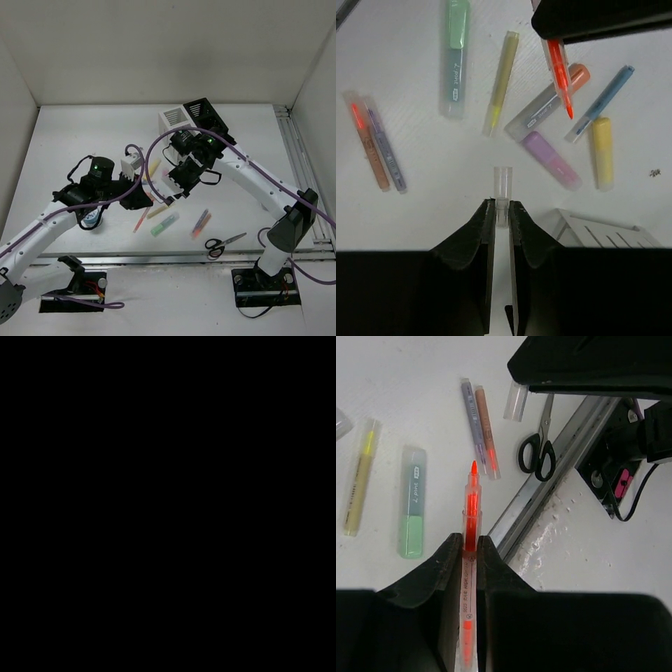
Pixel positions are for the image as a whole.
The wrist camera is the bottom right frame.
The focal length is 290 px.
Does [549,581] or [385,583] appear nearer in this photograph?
[385,583]

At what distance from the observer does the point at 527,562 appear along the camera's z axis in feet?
1.290

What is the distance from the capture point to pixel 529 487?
40.4 centimetres

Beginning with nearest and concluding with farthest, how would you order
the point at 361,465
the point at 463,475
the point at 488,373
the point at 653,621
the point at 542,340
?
the point at 653,621, the point at 542,340, the point at 361,465, the point at 463,475, the point at 488,373

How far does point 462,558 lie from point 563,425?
1.190 feet

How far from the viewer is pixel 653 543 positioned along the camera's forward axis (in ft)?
1.899

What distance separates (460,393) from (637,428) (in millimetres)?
276

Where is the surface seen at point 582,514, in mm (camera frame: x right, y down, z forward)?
(122, 16, 462)

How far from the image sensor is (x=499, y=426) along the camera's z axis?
379 millimetres

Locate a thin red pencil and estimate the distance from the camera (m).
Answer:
[470,492], 0.132 m

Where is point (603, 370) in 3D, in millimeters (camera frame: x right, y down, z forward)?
(37, -49, 110)

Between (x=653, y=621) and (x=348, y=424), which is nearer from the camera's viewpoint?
(x=653, y=621)

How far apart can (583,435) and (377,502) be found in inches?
13.30

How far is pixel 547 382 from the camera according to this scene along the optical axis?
134 mm

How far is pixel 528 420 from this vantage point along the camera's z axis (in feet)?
1.343

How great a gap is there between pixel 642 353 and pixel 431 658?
0.374 feet

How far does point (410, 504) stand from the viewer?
29.3cm

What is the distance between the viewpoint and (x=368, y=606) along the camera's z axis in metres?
0.038
